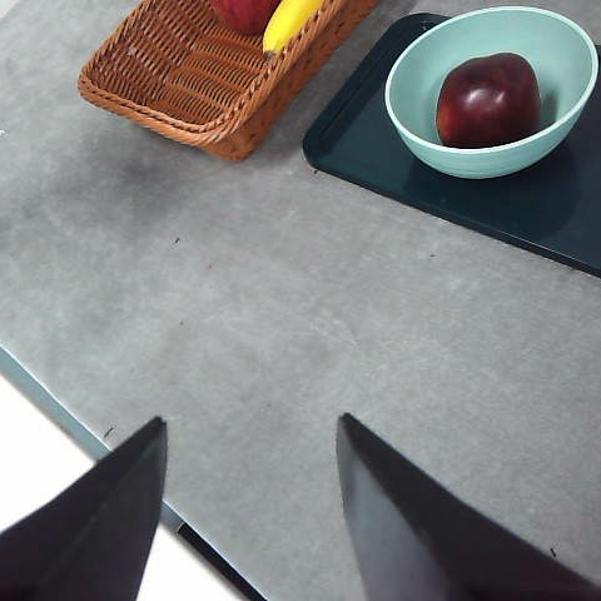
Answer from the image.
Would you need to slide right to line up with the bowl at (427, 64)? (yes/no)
Yes.

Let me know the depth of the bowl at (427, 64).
Approx. 0.39 m.

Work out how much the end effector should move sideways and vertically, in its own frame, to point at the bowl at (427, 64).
Right by 0.12 m / up by 0.08 m.

